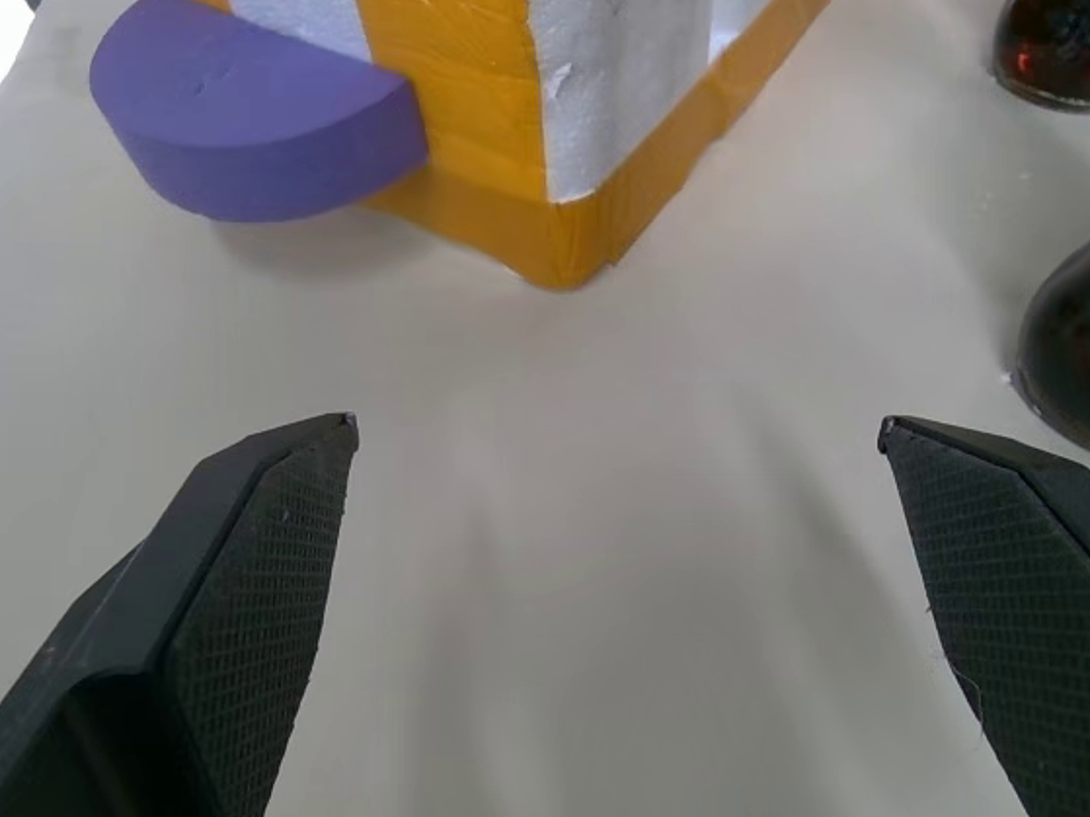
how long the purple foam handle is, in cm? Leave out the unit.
9.0
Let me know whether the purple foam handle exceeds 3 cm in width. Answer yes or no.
yes
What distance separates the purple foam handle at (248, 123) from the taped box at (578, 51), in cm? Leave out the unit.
8.3
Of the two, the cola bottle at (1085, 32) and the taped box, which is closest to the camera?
taped box
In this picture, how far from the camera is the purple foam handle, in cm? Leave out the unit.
18.9
